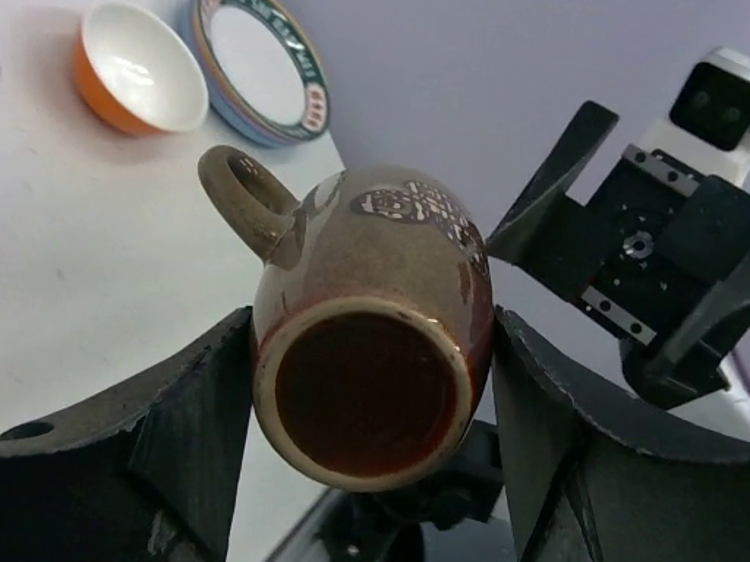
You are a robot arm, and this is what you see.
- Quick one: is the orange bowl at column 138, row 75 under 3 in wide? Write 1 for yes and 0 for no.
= 0
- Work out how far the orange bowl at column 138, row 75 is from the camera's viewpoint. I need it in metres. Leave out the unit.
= 0.499
